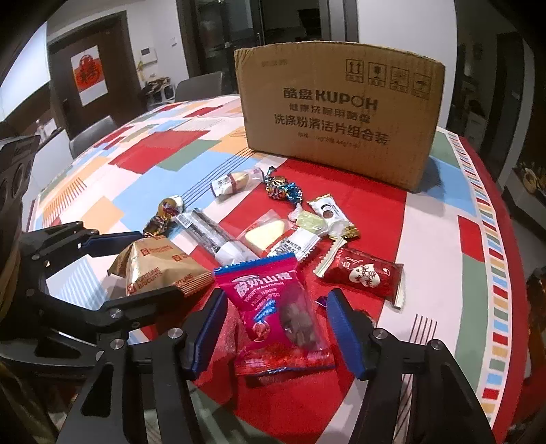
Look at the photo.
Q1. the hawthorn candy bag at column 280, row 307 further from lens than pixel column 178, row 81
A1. No

